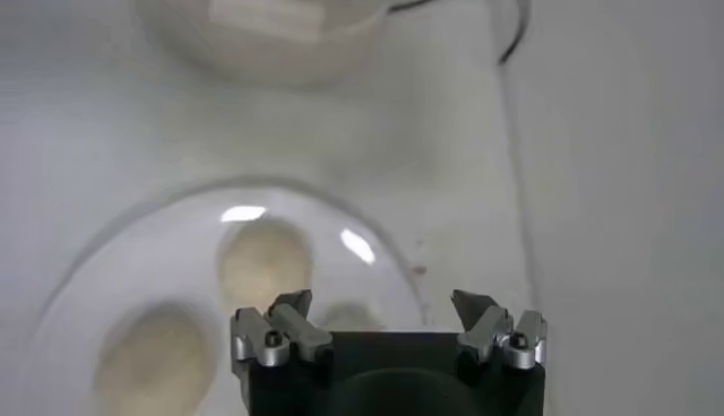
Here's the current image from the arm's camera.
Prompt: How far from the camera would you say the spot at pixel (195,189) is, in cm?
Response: It's roughly 32.3 centimeters from the lens.

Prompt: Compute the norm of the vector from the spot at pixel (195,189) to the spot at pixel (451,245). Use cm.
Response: Roughly 25.8 centimeters in a straight line.

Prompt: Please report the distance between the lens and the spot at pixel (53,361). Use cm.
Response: Its depth is about 28.1 centimeters.

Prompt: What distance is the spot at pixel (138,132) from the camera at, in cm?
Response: It's 33.3 centimeters away.

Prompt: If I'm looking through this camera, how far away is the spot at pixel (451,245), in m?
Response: About 0.396 meters from the camera.

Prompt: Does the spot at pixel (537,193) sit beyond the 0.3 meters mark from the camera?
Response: yes

